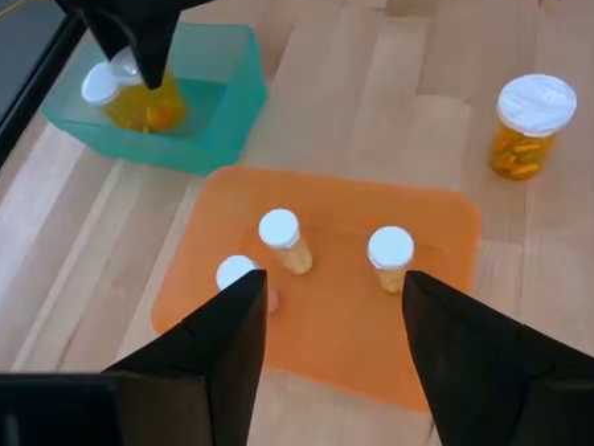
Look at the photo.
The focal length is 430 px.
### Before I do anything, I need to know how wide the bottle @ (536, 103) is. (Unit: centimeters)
The bottle @ (536, 103): about 4.1 cm.

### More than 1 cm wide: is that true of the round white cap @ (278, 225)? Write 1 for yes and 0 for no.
1

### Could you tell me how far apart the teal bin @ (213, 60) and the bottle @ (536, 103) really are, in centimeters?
Estimated: 29.2 cm.

